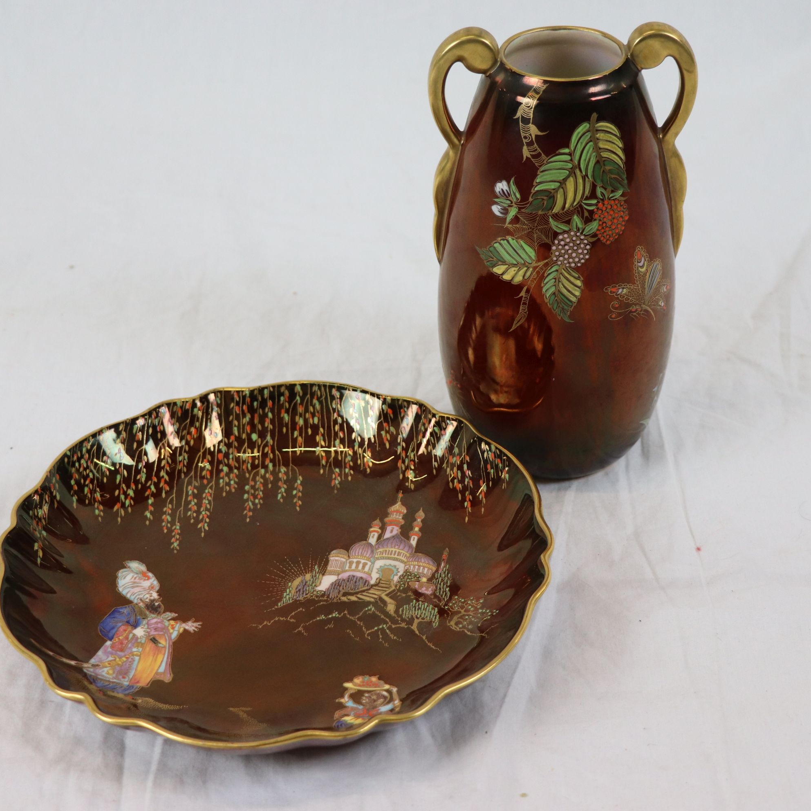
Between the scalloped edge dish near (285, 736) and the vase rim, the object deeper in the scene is the vase rim.
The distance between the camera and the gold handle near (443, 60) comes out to 76.1 cm.
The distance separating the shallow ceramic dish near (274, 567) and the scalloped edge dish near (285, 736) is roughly 14.9 cm.
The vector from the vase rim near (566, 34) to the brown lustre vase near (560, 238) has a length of 9.7 cm.
